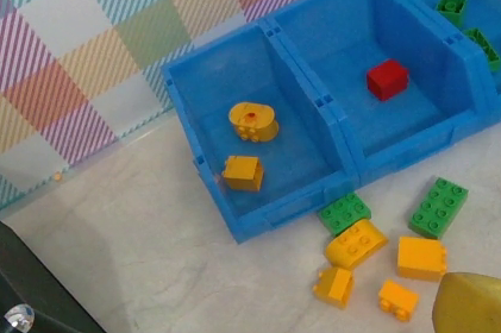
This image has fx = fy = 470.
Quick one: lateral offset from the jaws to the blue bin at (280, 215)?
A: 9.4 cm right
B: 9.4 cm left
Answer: A
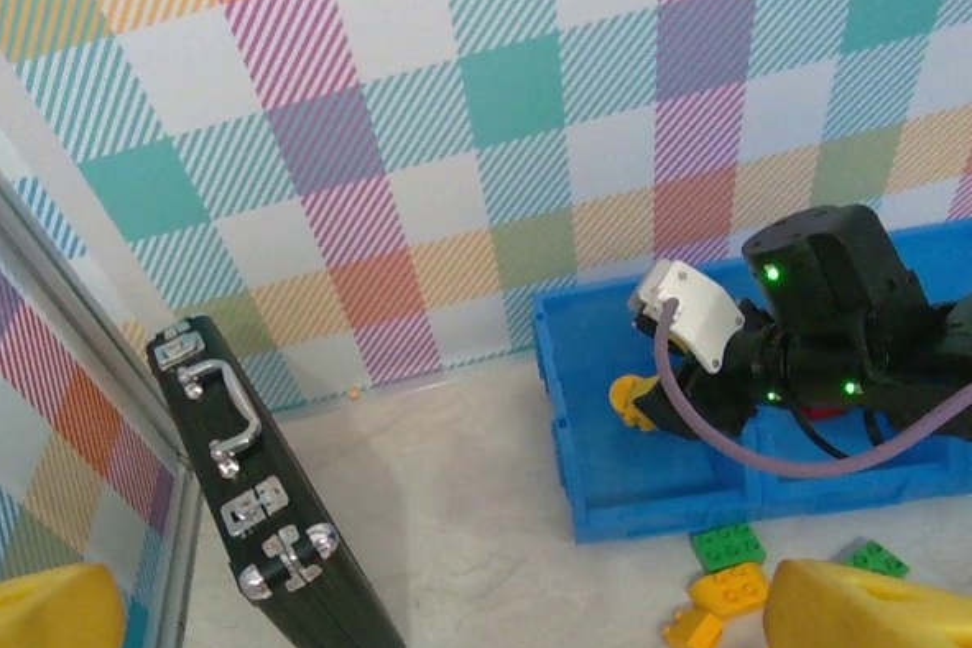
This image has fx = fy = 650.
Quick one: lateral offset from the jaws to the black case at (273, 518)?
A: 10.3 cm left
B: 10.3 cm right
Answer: A
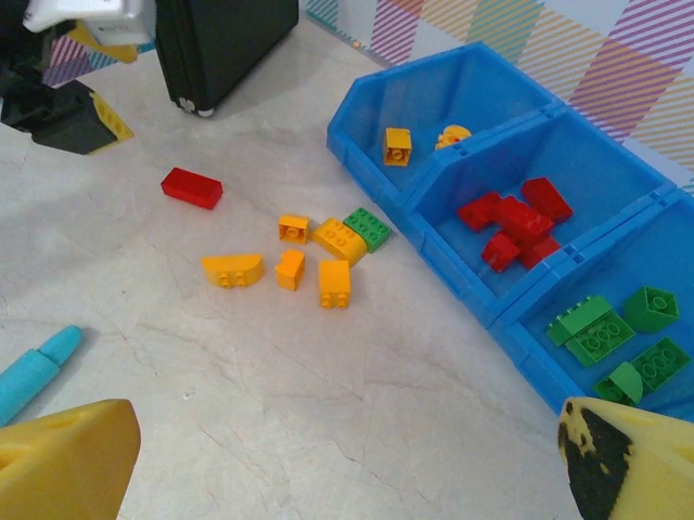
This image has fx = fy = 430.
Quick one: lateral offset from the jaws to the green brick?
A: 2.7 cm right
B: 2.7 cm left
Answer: A
